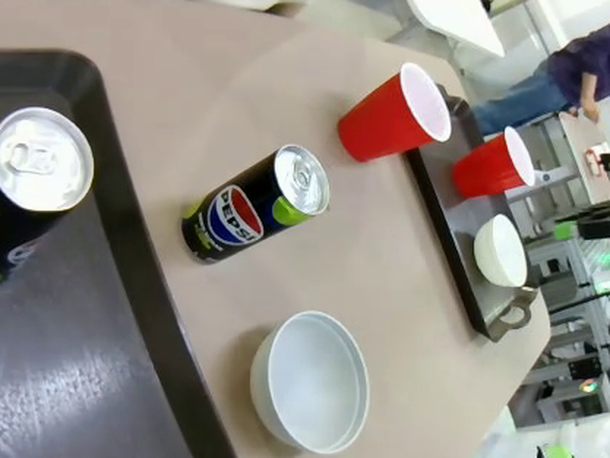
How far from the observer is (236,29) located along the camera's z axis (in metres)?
0.55

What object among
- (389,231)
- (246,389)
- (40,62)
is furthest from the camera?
(389,231)

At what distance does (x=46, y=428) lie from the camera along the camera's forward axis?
11.09 inches

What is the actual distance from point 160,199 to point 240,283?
3.94 inches

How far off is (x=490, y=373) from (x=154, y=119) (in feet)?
2.00

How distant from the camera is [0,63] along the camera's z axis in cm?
30.5

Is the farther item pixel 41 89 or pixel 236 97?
pixel 236 97

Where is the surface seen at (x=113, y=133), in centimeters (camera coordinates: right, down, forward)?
(-13.5, -6.8, 35.4)

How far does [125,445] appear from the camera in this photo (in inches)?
12.65

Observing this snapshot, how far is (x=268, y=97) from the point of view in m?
0.56

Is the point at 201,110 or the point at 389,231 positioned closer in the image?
the point at 201,110

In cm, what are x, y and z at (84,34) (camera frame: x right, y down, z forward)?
(-18.3, -16.1, 39.3)

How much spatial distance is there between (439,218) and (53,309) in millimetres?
558

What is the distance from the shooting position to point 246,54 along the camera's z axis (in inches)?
21.82

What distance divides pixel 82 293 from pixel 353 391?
249 mm

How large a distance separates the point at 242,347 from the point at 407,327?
0.27m

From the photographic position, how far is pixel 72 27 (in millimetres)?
384

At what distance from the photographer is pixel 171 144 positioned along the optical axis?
1.449ft

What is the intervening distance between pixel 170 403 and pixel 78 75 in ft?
0.80

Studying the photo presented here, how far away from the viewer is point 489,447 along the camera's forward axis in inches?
36.57

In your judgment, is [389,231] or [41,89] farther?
[389,231]

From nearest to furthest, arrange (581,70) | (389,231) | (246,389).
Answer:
1. (246,389)
2. (389,231)
3. (581,70)

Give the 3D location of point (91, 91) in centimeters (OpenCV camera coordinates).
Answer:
(-15.5, -10.1, 35.7)
